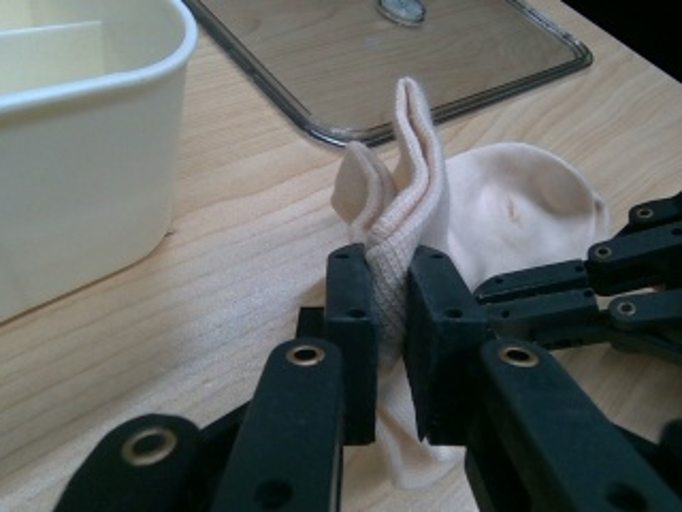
**I need to know which of the spot at 433,489 and the spot at 523,393 is farther from the camera.
Options: the spot at 433,489 | the spot at 523,393**
the spot at 433,489

**How far does the camera sit from the spot at 28,274?
Options: 121 mm | 86 mm**
121 mm

**Need the farther of the spot at 512,387 and the spot at 73,286 from the camera.
Options: the spot at 512,387 | the spot at 73,286**
the spot at 73,286

**Can you tell if the spot at 663,348 is closer to the camera than the spot at 489,282?
Options: No | Yes**
Yes

**Based on this photo, what's the distance between the spot at 28,274 and the spot at 512,387?
Options: 56 mm | 122 mm**
122 mm

**How much is the distance from the spot at 663,348 to the spot at 523,393?
Options: 103 mm | 209 mm | 147 mm**
103 mm

